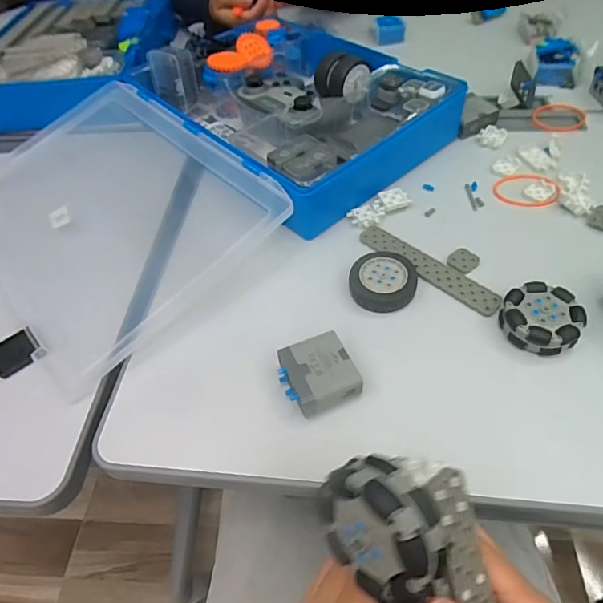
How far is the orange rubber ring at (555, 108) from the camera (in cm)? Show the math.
Edges: (531, 118), (586, 118)
Real size: about 7.0 cm
Apparent size = 586 - 531 = 55 px
Focal length: about 470 px
Distance = focal length * real size / apparent size = 470 * 7.0 / 55 = 59.8 cm
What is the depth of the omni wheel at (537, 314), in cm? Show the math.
Edges: (497, 318), (587, 318)
Real size: about 7.5 cm
Apparent size = 587 - 497 = 90 px
Distance = focal length * real size / apparent size = 470 * 7.5 / 90 = 39.2 cm
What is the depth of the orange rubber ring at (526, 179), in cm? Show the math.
Edges: (492, 190), (560, 190)
Real size: about 7.5 cm
Apparent size = 560 - 492 = 68 px
Distance = focal length * real size / apparent size = 470 * 7.5 / 68 = 51.8 cm
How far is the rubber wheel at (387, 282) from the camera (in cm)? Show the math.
Edges: (348, 282), (417, 282)
Real size: about 6.4 cm
Apparent size = 417 - 348 = 69 px
Distance = focal length * real size / apparent size = 470 * 6.4 / 69 = 43.6 cm
